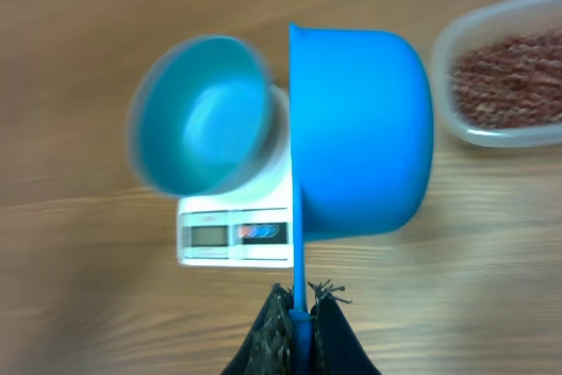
axial distance tip to the blue bowl seen at 201,107 = 341 millimeters
L/R offset to the blue bowl seen at 201,107 = 134 millimeters left
